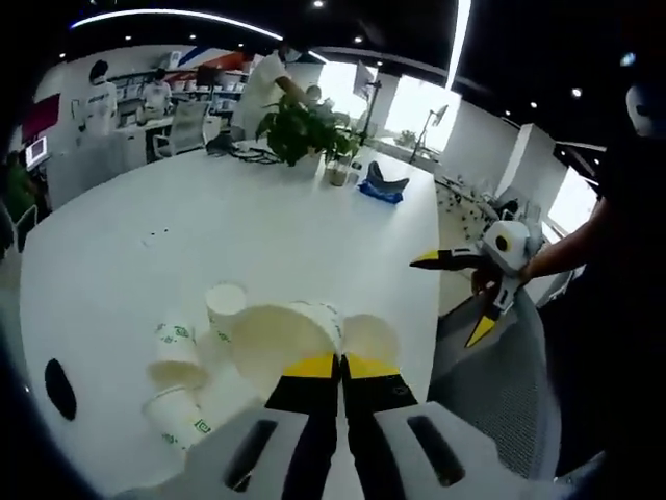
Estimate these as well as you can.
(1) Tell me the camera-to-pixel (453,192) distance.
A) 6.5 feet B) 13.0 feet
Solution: B
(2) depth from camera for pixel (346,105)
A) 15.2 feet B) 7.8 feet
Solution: A
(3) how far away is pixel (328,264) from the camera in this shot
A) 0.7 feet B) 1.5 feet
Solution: B
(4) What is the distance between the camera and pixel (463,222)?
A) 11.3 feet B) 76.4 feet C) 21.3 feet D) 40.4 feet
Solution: A
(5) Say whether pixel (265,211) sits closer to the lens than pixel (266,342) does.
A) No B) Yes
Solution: A
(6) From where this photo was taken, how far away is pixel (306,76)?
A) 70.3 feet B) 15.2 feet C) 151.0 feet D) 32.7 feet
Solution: B
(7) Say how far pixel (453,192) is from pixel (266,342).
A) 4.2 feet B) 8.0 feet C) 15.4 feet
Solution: C
